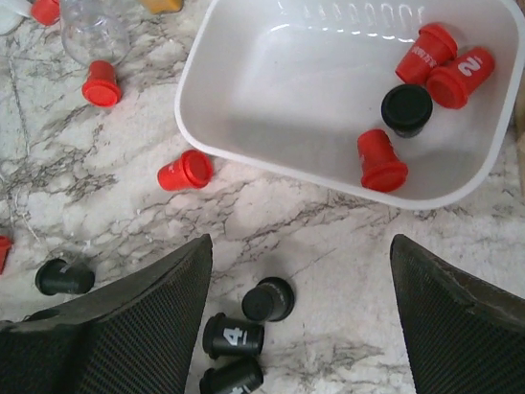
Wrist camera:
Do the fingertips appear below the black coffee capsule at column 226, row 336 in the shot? no
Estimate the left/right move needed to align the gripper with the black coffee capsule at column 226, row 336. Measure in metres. 0.057 m left
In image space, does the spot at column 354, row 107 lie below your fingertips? no
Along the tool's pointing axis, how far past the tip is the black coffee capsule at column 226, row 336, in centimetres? ~2.6 cm
